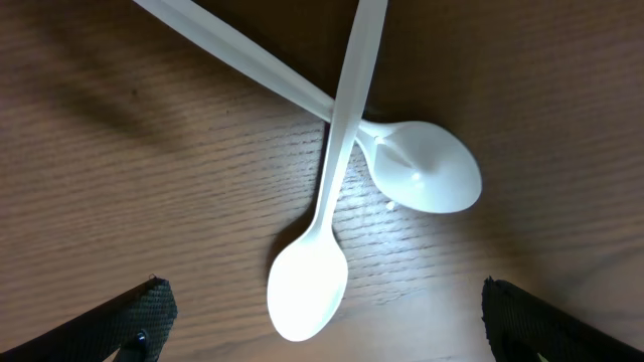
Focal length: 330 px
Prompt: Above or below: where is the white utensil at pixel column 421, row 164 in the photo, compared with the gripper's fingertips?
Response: Above.

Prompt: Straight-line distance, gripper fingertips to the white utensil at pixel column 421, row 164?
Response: Around 7.5 cm.

